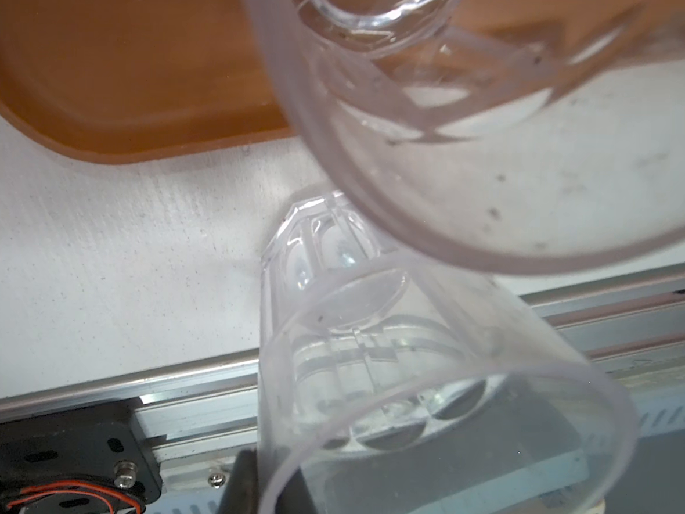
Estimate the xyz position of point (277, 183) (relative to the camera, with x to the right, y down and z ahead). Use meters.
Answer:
(-0.024, -0.025, 0.138)

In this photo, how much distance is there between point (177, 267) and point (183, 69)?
68mm

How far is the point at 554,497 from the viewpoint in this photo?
11.5 cm

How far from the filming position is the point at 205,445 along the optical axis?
7.87 inches

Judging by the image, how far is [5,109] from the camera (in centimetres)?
8.8

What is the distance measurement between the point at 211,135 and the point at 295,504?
95mm

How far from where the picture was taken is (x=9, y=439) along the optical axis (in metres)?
0.152

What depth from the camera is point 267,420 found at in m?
0.089

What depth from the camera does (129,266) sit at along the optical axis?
13.6 centimetres

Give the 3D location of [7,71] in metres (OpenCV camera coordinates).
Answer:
(-0.091, -0.048, 0.091)

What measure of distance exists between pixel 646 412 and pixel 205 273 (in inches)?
11.24

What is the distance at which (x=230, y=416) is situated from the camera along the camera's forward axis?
19.3 cm

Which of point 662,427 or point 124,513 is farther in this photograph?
point 662,427

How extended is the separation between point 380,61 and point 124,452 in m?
0.195

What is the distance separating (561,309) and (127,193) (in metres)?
0.204

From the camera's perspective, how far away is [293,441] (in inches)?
3.15

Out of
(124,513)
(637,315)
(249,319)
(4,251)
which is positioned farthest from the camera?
(637,315)

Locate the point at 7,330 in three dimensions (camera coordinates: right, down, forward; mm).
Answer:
(-135, 28, 135)

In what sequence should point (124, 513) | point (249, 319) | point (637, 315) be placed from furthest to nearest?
point (637, 315) → point (124, 513) → point (249, 319)

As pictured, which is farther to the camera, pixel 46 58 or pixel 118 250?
pixel 118 250

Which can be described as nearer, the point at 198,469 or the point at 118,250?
the point at 118,250

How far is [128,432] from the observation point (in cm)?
17.0
